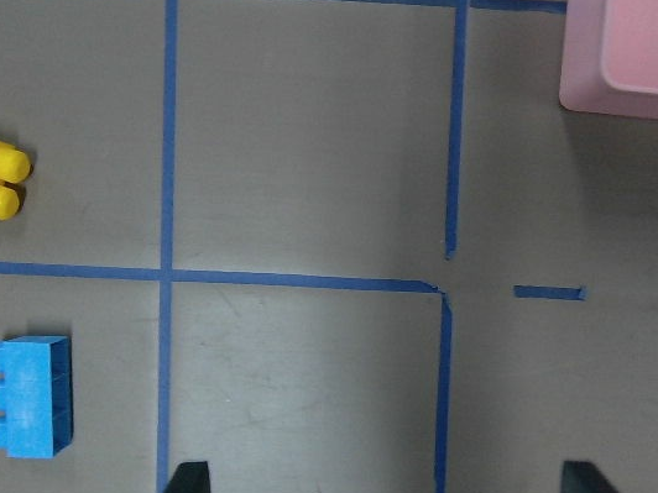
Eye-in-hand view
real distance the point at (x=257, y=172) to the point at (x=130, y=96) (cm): 12.2
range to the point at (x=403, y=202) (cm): 48.3
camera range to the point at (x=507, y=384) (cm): 48.6
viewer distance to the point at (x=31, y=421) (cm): 46.5
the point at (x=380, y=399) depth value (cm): 48.9
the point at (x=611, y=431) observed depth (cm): 48.5
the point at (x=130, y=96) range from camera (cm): 48.5
